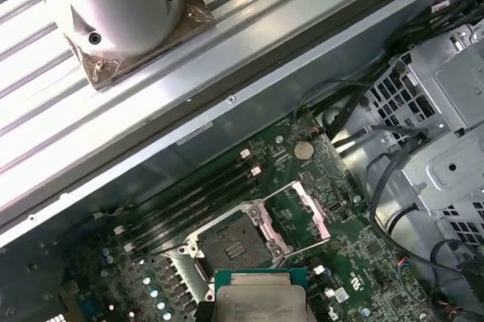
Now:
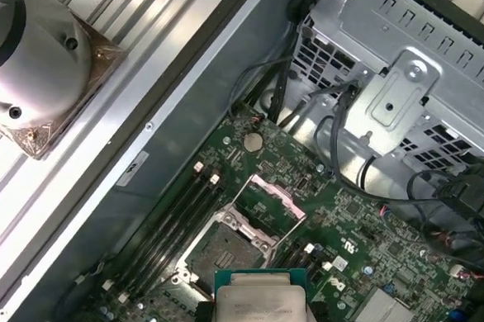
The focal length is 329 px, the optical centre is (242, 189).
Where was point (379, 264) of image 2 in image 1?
[377, 310]
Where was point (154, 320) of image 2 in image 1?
[148, 279]
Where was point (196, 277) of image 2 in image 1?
[202, 255]
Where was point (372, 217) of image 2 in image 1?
[387, 264]
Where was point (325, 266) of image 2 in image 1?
[328, 292]
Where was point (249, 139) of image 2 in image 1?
[300, 146]
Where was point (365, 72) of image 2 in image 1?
[441, 125]
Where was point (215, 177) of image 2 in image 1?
[257, 169]
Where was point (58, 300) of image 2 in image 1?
[72, 226]
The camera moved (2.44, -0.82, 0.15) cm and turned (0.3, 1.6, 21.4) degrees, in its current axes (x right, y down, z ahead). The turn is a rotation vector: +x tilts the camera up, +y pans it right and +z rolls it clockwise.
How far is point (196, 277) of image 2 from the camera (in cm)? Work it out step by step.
Same point in image 1: (202, 255)
Lens distortion: small
Corrected for the turn = (202, 255) rotated by (-0.3, -1.6, -21.4) degrees = (220, 269)
Parallax in x = 220 - 196 = 24 px
Pixels from centre = 220 - 242 = -22 px
Depth = (focal length * move right - pixels from centre * move ahead) / parallax = (329 * 2.44 - (-22) * 0.15) / 24 = (802.76 - (-3.3)) / 24 = 806.06 / 24 = 33.6 cm
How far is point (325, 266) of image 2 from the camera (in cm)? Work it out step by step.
Same point in image 1: (328, 292)
Lens distortion: small
Corrected for the turn = (328, 292) rotated by (-0.3, -1.6, -21.4) degrees = (350, 256)
Parallax in x = 350 - 325 = 25 px
Pixels from centre = 350 - 242 = 108 px
Depth = (focal length * move right - pixels from centre * move ahead) / parallax = (329 * 2.44 - 108 * 0.15) / 25 = (802.76 - 16.2) / 25 = 786.56 / 25 = 31.5 cm
